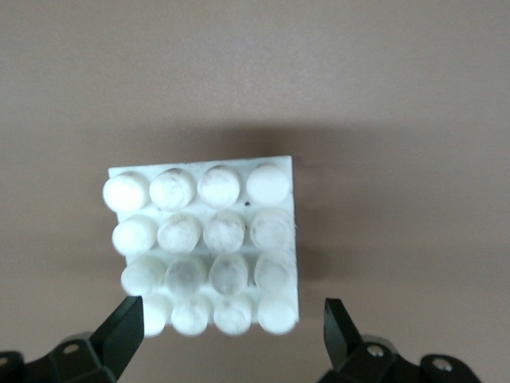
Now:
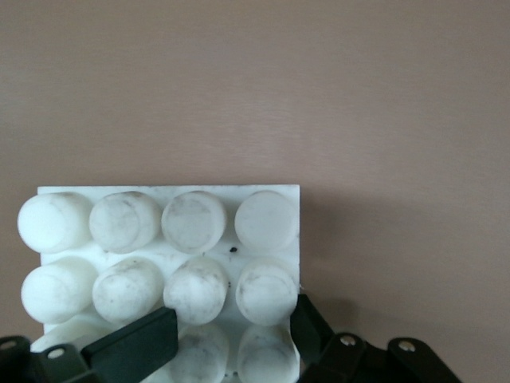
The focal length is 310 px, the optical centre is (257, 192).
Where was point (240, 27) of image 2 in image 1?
[174, 29]
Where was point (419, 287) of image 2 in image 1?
[341, 197]
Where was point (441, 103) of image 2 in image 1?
[336, 59]
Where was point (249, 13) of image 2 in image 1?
[178, 16]
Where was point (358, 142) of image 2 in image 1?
[279, 101]
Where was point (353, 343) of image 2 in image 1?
on the gripper
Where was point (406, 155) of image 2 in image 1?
[316, 104]
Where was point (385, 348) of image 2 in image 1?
on the gripper
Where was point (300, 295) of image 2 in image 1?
on the gripper
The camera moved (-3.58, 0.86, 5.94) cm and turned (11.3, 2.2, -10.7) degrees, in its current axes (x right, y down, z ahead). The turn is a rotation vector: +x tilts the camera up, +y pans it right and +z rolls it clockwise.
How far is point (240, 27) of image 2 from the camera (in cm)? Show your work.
In image 1: (174, 29)
Lens distortion: small
With the camera's turn undone = (174, 29) rotated by (-11.3, -2.2, 10.7) degrees = (193, 87)
Parallax in y = 87 - 27 = 60 px
Pixels from centre = 87 - 192 = -105 px
Depth = (focal length * move down - pixels from centre * move ahead) / parallax = (310 * 0.86 - (-105) * 5.94) / 60 = (266.6 - (-623.7)) / 60 = 890.3 / 60 = 14.8 cm
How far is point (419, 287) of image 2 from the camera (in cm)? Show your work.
In image 1: (341, 197)
Lens distortion: small
With the camera's turn undone = (341, 197) rotated by (-11.3, -2.2, 10.7) degrees = (322, 273)
Parallax in x = 322 - 419 = -97 px
Pixels from centre = 322 - 257 = 65 px
Depth = (focal length * move right - pixels from centre * move ahead) / parallax = (310 * (-3.58) - 65 * 5.94) / (-97) = (-1109.8 - 386.1) / (-97) = -1495.9 / (-97) = 15.4 cm
